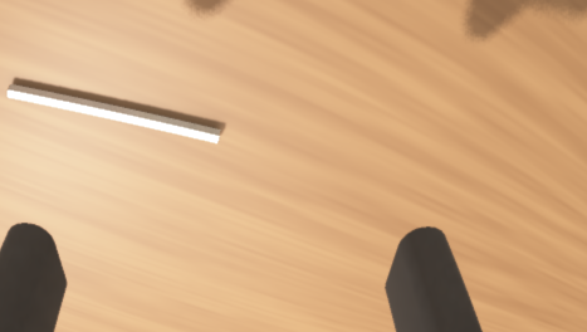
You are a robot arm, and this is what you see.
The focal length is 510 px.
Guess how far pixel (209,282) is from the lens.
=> about 19 cm
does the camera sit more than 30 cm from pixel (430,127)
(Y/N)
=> N
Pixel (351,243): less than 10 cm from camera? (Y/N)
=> N
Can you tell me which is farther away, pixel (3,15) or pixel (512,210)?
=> pixel (512,210)
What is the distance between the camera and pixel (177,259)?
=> about 18 cm
